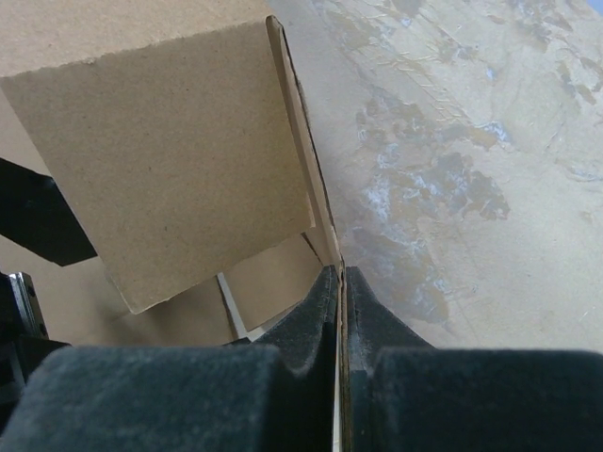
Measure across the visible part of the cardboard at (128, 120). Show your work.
Actual span ≈ 6.1 cm
Edge pixels: (45, 162), (270, 50)
Apparent span = √((270 - 45)² + (162 - 50)²) = 251 px
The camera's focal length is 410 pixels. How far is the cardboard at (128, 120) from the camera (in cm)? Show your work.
Depth = focal length · actual span / apparent span = 410 · 6.1 / 251 = 10.0 cm
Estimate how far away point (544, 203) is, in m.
0.28
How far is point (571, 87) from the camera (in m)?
0.30
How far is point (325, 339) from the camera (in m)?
0.08
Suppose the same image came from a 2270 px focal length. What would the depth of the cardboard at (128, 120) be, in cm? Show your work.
Depth = focal length · actual span / apparent span = 2270 · 6.1 / 251 = 55.2 cm
